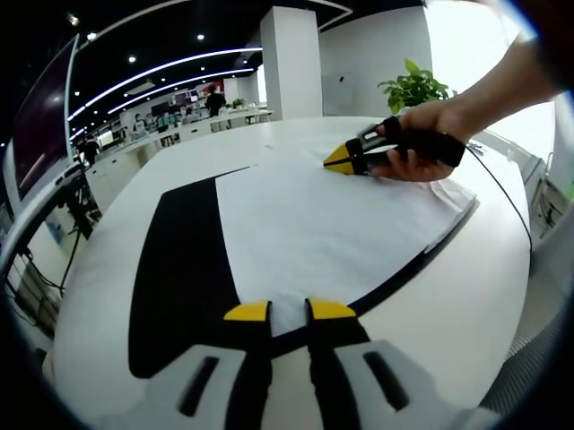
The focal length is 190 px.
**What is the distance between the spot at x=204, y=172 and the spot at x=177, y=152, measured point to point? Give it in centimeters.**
About 39.1 cm apart.

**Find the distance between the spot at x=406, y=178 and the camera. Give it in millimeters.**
Depth: 211 mm.

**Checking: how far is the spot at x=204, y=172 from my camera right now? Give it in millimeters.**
365 mm, roughly.

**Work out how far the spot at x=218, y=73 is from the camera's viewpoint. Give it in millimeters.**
Its depth is about 4783 mm.

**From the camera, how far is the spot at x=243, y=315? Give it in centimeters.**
I'd estimate 8.6 cm.

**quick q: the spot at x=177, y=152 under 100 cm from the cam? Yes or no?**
yes

